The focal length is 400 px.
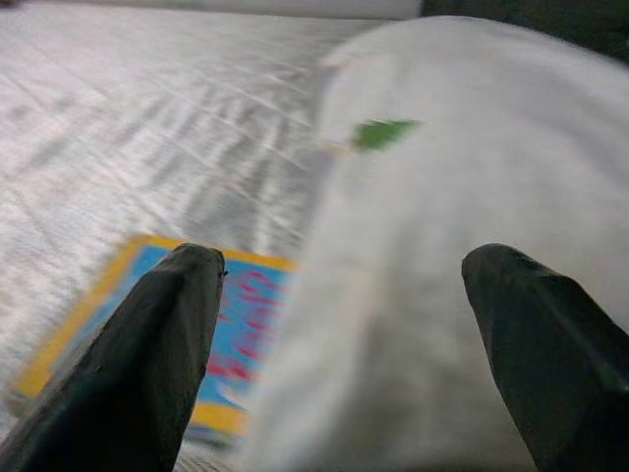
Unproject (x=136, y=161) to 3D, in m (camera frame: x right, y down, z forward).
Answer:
(-0.223, -0.087, 0.501)

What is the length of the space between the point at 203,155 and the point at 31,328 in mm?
289

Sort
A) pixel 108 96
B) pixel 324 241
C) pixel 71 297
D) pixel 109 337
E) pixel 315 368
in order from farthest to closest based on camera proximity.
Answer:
pixel 108 96 > pixel 71 297 > pixel 324 241 > pixel 315 368 > pixel 109 337

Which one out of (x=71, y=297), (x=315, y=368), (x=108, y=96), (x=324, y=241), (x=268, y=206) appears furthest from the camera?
(x=108, y=96)

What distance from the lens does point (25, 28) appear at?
3.265 ft

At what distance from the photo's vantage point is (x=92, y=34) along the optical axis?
0.976 metres

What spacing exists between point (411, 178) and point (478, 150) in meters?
0.042

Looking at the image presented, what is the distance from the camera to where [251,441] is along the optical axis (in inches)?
7.63

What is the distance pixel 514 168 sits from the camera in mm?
220

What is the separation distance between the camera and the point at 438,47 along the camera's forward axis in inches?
13.88

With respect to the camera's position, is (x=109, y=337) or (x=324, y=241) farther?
(x=324, y=241)

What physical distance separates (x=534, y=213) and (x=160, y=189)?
0.382m

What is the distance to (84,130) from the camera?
56.2 cm

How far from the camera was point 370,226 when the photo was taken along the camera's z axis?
22.0 cm

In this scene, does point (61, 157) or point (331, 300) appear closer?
point (331, 300)

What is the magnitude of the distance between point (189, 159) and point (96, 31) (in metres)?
0.746

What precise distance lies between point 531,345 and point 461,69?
0.933ft

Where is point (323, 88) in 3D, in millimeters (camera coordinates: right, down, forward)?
(10, -163, 457)

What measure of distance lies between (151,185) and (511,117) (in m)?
0.375

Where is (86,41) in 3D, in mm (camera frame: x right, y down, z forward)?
(-525, -437, 926)

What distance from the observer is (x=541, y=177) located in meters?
0.214

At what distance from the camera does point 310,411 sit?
192 mm

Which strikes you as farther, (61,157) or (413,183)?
(61,157)
